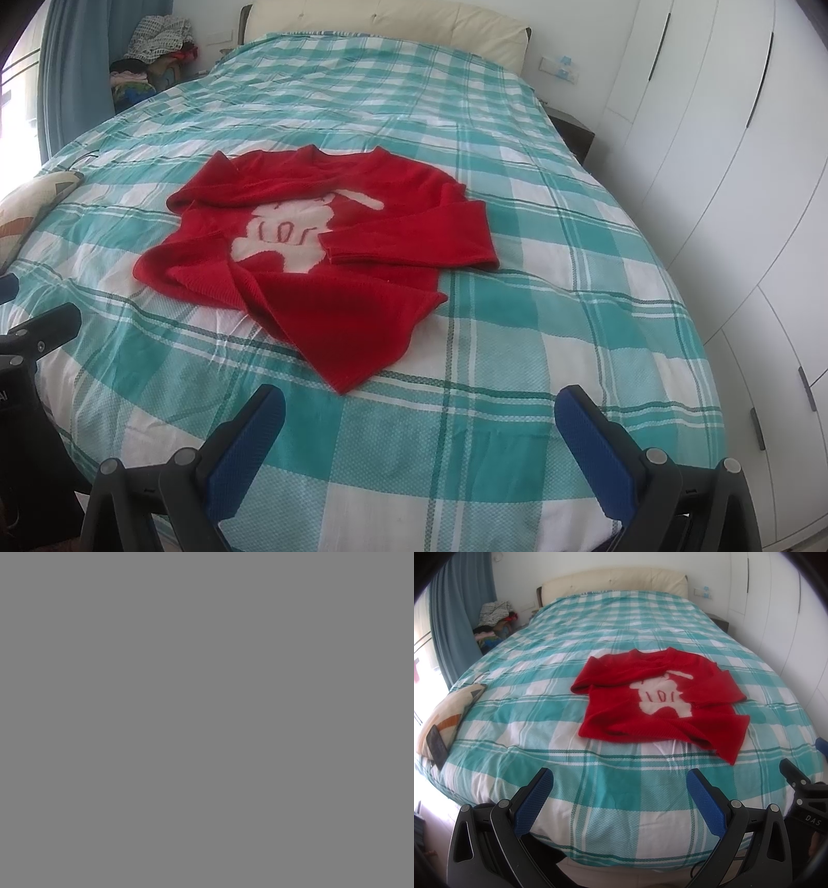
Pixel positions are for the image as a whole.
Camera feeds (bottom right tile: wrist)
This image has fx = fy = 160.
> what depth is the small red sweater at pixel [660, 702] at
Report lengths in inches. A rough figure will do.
14 inches
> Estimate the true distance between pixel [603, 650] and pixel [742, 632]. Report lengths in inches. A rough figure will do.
71 inches
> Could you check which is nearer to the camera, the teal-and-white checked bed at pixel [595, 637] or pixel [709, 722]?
pixel [709, 722]
